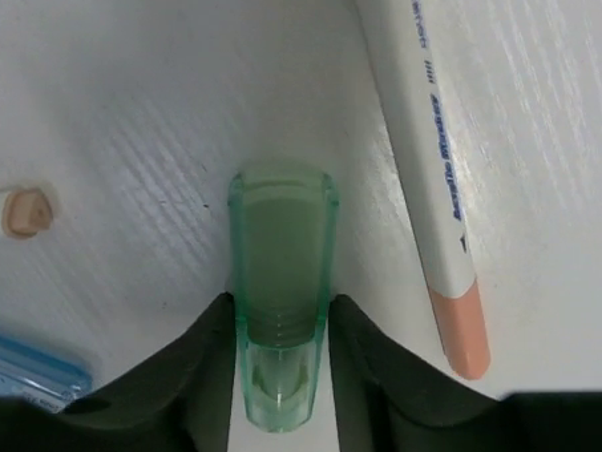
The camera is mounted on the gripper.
Which of the two, the spot at <491, 13> or the spot at <304, 335>, is further from the camera?
The spot at <304, 335>.
Can you tell how far the spot at <242, 367> is from the camera?
157 mm.
What depth would a depth sensor at the camera report for the spot at <110, 162>?
132 mm.
What's the z-distance of the spot at <508, 148> from the camera?
130 mm.
Is the separation between the spot at <169, 21> and the camera under 50 mm?
No.
